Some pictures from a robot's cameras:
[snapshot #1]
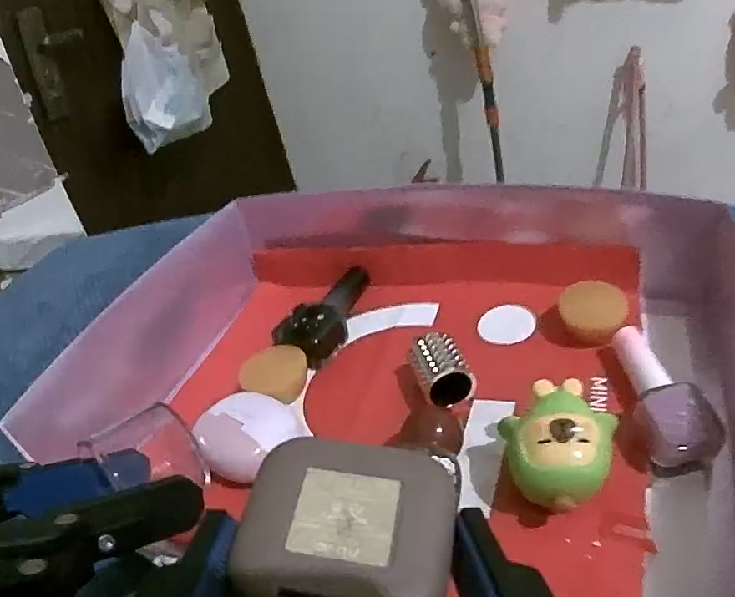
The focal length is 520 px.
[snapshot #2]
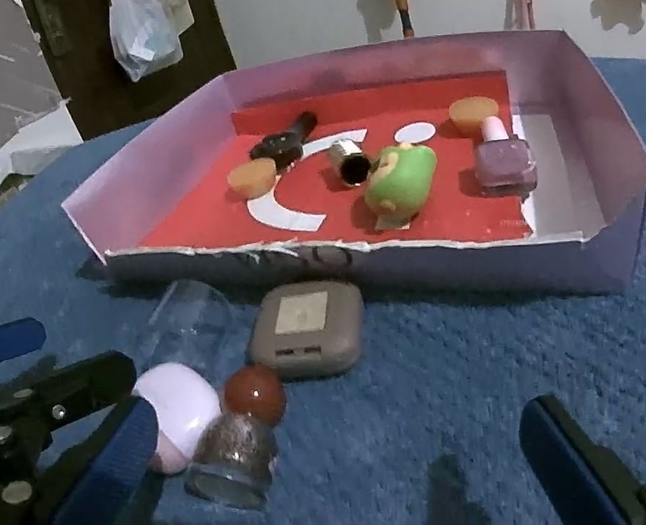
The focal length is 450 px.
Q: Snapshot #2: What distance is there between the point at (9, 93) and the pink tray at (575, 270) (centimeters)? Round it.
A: 99 cm
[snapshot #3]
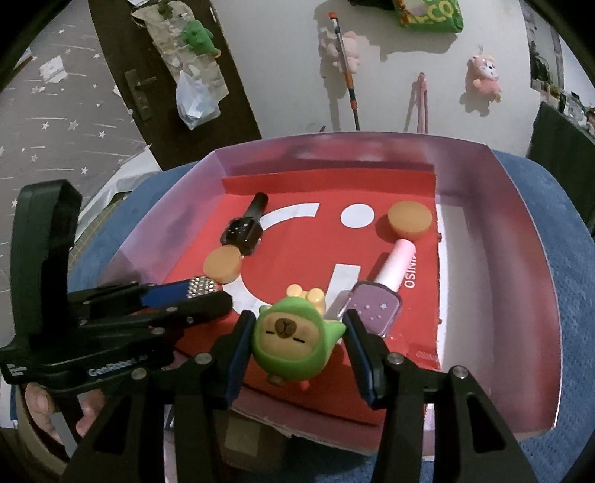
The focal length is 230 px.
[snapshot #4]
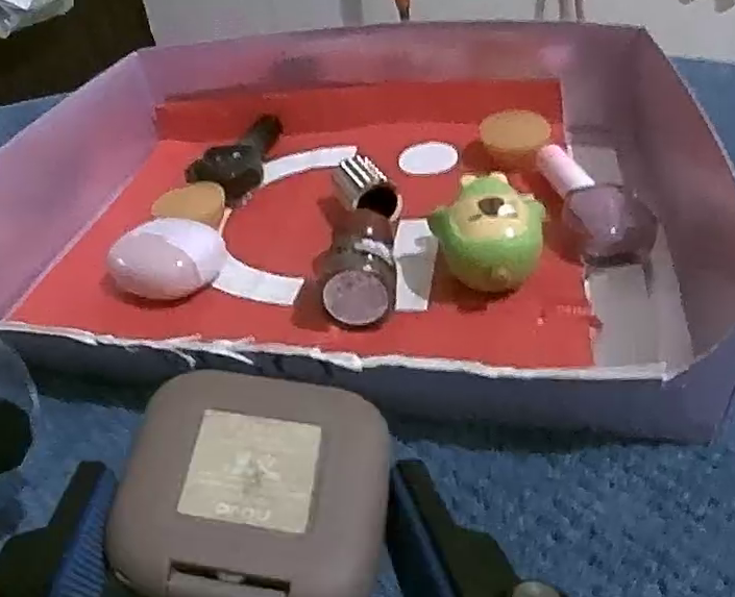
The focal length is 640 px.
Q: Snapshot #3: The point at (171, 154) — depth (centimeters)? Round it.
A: 81 cm
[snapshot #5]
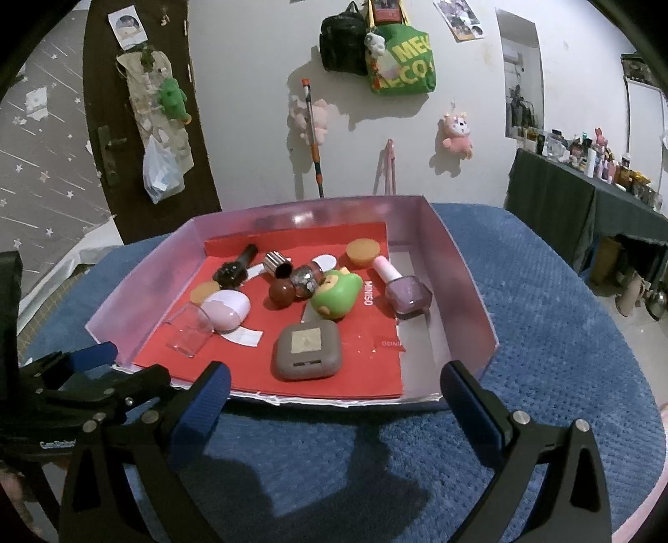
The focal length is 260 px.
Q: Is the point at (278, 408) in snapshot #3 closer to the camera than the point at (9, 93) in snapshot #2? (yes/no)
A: yes
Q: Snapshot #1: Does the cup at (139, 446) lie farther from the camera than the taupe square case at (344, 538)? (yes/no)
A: yes
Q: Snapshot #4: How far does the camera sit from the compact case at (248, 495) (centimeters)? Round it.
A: 10 cm
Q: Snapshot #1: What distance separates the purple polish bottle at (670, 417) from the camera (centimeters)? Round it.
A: 18 cm
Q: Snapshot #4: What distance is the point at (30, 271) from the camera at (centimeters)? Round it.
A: 29 cm
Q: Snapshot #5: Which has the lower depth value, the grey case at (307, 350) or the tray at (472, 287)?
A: the tray
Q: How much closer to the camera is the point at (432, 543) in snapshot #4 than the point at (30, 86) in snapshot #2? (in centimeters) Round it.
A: 65 cm
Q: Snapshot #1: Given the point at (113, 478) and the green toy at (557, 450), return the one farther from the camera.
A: the green toy at (557, 450)
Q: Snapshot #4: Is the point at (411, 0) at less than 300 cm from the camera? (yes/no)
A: yes
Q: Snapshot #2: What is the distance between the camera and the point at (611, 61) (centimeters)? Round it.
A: 38 cm
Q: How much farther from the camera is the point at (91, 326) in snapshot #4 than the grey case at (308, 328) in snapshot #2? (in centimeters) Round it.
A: 8 cm
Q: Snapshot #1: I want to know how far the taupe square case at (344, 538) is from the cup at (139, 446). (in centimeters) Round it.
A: 9 cm
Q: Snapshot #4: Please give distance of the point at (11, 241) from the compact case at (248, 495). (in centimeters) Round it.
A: 25 cm
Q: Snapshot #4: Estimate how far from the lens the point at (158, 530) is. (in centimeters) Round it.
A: 10 cm
